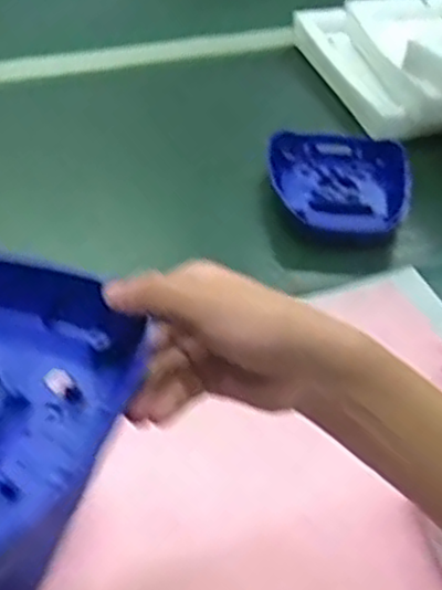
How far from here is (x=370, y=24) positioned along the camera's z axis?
3.992 feet

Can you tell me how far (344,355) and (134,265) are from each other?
2.889 ft

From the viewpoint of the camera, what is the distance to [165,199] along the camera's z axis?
48.94 inches

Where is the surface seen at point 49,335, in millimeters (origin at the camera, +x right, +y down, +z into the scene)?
(-93, 21, 440)

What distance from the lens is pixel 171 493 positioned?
0.63 metres

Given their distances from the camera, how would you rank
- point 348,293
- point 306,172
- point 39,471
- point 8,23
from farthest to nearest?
point 8,23, point 306,172, point 348,293, point 39,471

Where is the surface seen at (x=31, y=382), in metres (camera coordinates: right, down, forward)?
(-0.095, 0.043, 0.409)

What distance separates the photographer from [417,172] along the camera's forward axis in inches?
41.97

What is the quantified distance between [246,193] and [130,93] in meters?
0.25

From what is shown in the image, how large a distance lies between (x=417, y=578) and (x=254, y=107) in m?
0.79

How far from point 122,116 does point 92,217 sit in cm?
15.8

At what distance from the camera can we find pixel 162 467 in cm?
63.6

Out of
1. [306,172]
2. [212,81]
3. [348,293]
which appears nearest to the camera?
[348,293]

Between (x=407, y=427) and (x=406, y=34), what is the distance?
0.96 m

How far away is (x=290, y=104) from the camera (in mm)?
1205

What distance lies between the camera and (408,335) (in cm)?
78.5

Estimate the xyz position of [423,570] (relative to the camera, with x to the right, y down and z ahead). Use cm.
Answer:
(15.1, 20.3, 59.6)

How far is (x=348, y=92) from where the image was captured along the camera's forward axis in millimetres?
1114

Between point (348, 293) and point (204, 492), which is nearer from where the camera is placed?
point (204, 492)

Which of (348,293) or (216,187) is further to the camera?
(216,187)

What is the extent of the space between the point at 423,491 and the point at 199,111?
87.1cm

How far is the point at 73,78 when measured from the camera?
1.12 metres

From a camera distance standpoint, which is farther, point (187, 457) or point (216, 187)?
point (216, 187)
